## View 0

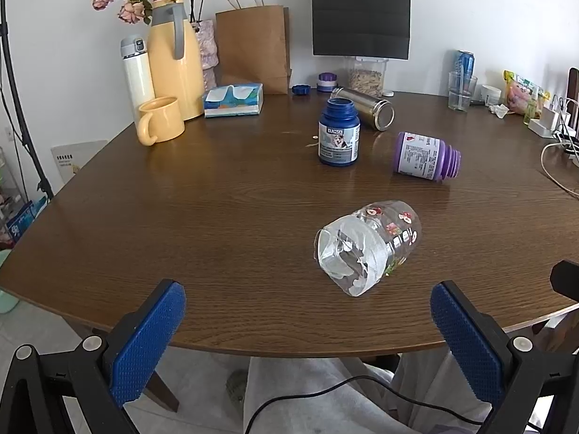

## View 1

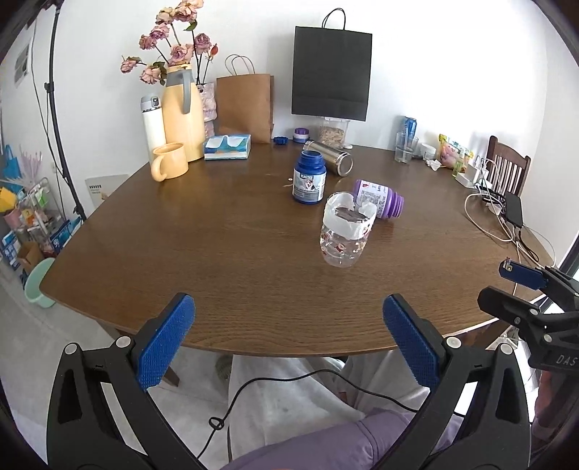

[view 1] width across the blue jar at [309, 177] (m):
0.06
